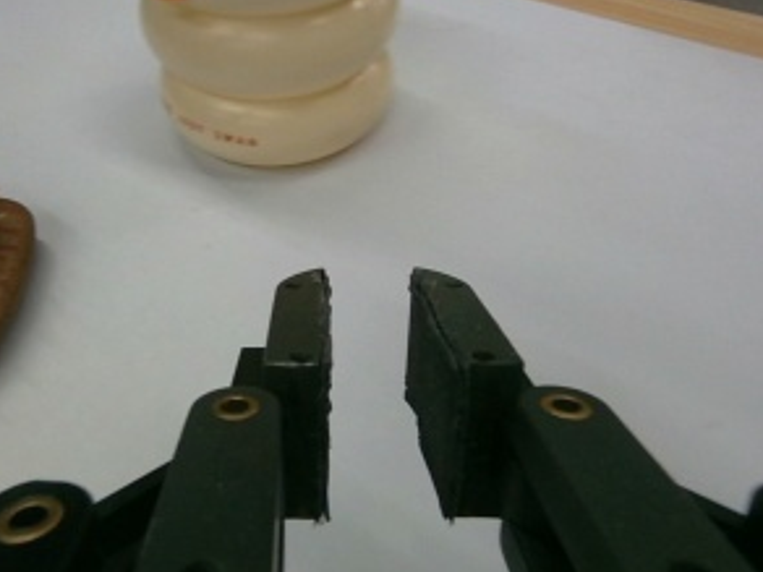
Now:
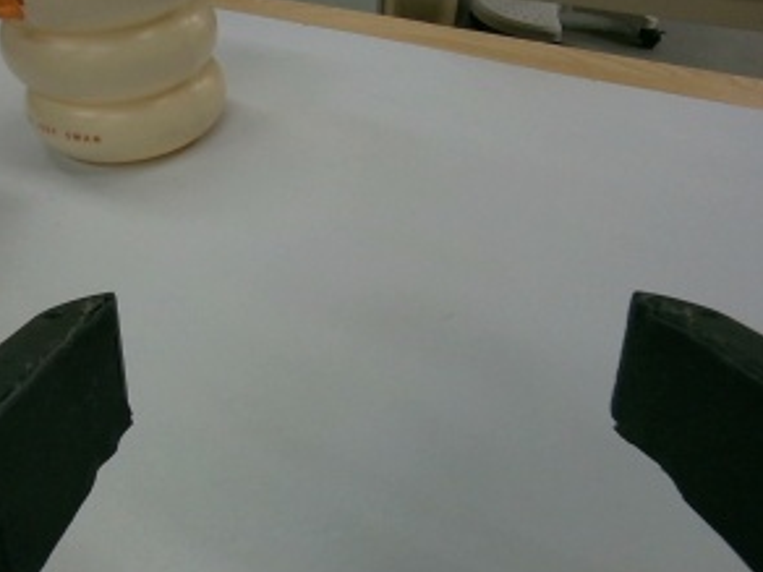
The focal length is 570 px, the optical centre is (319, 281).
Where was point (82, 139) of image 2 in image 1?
[234, 141]
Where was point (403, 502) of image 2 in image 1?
out of view
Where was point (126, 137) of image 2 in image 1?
[286, 139]
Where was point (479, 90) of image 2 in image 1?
[691, 84]
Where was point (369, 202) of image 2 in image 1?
[581, 241]
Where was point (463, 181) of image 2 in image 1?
[696, 218]
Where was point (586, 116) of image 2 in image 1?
out of view
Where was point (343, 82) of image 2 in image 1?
[518, 65]
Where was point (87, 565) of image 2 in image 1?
out of view
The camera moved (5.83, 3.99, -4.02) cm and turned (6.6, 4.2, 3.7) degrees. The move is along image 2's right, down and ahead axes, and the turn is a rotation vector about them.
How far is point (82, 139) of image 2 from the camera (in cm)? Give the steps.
In image 1: (234, 141)
Lens distortion: small
Without the rotation = (234, 141) rotated by (-6.6, -4.2, -3.7) degrees = (186, 215)
Shift in x = 186 - 82 = 104 px
Pixels from centre = 186 - 319 = -133 px
Depth = (focal length * move right - pixels from centre * move ahead) / shift = (570 * 5.83 - (-133) * (-4.02)) / 104 = (3323.1 - 534.66) / 104 = 2788.44 / 104 = 26.8 cm
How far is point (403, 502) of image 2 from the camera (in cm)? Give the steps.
In image 1: out of view, so can't triangulate
Depth ~ 15.8 cm
